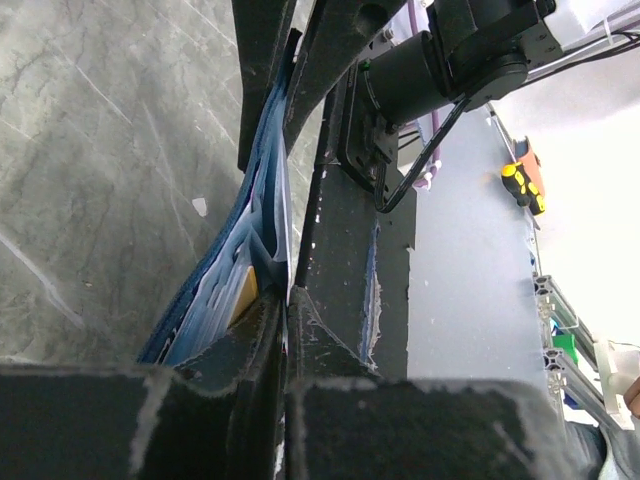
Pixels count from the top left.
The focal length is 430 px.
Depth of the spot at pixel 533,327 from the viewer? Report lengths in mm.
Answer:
Maybe 628 millimetres.
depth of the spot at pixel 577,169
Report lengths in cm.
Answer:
Roughly 104.5 centimetres.
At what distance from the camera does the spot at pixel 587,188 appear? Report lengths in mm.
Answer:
I'd say 1084 millimetres.
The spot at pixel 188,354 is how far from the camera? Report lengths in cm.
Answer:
9.9 centimetres.
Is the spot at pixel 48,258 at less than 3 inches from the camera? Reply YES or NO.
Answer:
NO
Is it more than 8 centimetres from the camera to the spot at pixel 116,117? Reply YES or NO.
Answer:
YES
